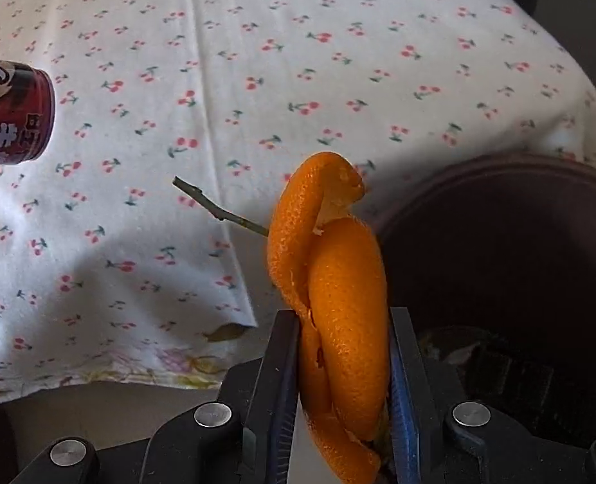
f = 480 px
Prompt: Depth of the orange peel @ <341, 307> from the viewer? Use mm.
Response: 89

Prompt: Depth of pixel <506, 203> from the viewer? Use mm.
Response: 309

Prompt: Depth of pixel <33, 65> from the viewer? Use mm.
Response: 351

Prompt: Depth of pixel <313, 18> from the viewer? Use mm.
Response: 333

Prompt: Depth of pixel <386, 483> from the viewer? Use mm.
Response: 204

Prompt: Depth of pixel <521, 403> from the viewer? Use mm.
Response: 415

